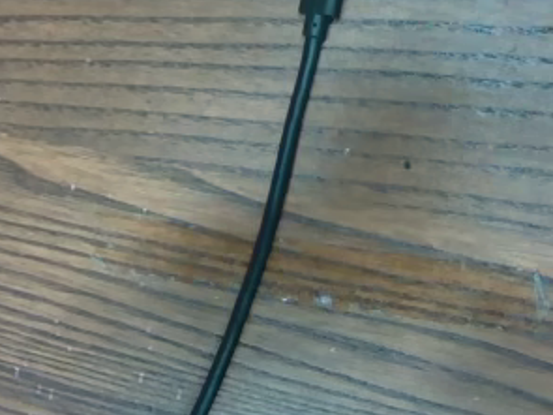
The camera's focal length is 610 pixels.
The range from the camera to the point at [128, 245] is 185 mm.
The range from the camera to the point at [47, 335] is 193 mm.
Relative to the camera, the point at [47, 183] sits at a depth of 187 mm.
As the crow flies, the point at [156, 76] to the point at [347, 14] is 58 mm.
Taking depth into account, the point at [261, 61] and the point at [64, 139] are 65 mm apart.
